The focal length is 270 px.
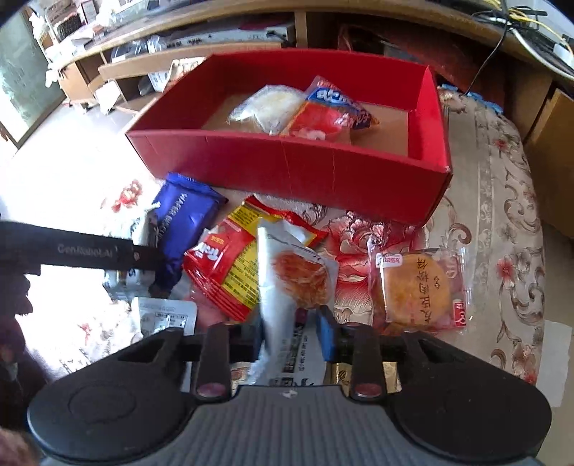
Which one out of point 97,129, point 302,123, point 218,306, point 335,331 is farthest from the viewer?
point 97,129

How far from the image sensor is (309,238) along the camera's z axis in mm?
199

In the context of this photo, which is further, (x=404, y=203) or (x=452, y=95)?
(x=452, y=95)

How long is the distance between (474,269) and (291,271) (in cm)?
15.9

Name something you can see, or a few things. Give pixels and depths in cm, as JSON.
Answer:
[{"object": "red-yellow packet", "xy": [229, 265], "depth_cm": 18.0}, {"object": "blue wafer pack", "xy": [183, 222], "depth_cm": 21.9}, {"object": "white sachet", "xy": [165, 315], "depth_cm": 17.9}]

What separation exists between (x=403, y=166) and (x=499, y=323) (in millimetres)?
146

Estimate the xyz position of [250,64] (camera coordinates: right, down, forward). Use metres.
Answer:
(-0.051, -0.242, 0.287)

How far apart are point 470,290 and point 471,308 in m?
0.015

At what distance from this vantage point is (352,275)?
0.636ft

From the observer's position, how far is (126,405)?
0.143 feet

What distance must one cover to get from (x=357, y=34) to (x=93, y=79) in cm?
115.8

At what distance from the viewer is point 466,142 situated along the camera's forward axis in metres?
0.242

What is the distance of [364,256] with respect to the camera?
0.655ft

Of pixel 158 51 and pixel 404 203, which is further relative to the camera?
pixel 158 51

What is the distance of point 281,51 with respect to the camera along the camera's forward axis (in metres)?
0.262

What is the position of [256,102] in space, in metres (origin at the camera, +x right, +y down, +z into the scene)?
(-0.034, -0.150, 0.243)

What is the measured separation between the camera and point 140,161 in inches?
11.26

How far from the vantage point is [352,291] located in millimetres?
189
